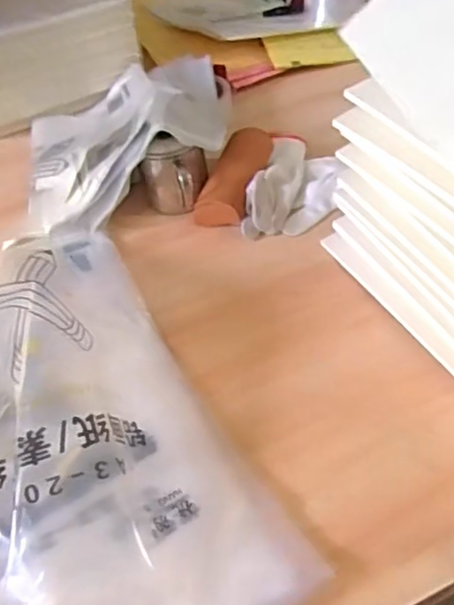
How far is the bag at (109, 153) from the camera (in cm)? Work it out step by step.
Edges: (28, 201), (227, 90)
Physical size ~ 30.5 cm
Size in pixels = sqrt((227 - 28)**2 + (201 - 90)**2) = 228 px
Focal length ~ 610 px
Depth = focal length * physical size / size in pixels = 610 * 30.5 / 228 = 81.6 cm
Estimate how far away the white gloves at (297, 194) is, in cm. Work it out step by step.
Edges: (291, 137), (291, 236)
Physical size ~ 12.3 cm
Size in pixels = 236 - 137 = 99 px
Depth = focal length * physical size / size in pixels = 610 * 12.3 / 99 = 75.8 cm
